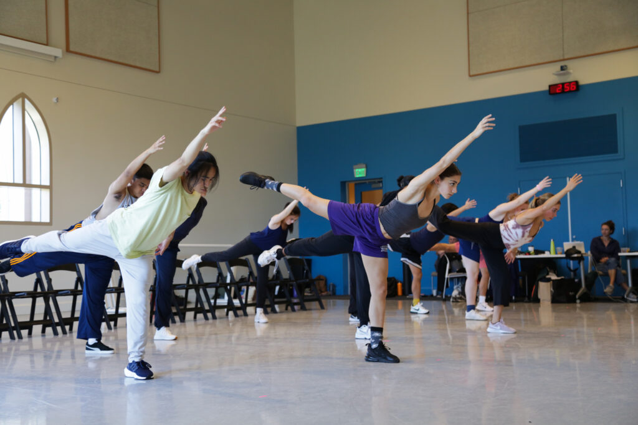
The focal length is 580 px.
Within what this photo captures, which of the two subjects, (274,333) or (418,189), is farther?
(274,333)

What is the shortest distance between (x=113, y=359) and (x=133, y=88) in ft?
26.0

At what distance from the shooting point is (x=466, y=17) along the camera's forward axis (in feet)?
40.2

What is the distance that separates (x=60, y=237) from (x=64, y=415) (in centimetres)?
137

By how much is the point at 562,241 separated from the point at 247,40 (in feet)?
26.9

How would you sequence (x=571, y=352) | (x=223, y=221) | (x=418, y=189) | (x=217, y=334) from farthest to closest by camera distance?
(x=223, y=221) > (x=217, y=334) > (x=571, y=352) > (x=418, y=189)

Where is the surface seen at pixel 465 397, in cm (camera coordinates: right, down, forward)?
(72, 91, 285)

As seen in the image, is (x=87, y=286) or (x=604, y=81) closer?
(x=87, y=286)

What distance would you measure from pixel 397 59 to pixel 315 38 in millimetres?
2389

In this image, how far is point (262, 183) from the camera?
4.66 meters

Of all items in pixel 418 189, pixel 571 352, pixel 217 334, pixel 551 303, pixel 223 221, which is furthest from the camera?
pixel 223 221

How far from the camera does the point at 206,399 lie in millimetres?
2926

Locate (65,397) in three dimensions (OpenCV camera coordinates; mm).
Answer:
(-1335, 975, 3057)

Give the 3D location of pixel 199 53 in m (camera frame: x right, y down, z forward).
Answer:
(-2.55, -3.41, 12.41)

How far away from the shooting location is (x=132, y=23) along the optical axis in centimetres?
1102

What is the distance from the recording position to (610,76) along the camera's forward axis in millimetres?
10805

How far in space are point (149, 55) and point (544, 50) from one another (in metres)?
7.74

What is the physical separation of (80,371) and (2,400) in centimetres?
78

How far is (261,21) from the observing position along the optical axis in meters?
13.9

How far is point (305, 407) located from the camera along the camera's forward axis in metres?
2.73

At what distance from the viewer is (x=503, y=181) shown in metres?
11.7

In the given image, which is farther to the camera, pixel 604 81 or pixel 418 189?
pixel 604 81

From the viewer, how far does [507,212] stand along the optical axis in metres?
5.38
